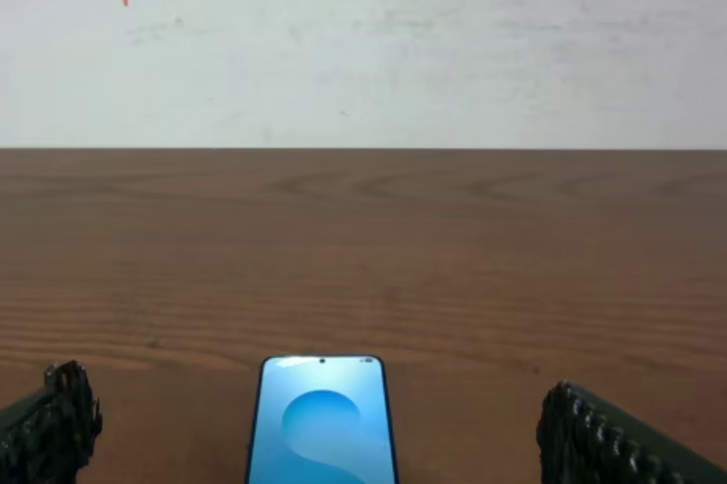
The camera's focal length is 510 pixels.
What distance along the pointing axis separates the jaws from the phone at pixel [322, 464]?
110 mm

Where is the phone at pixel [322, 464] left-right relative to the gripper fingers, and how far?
3 mm to the right

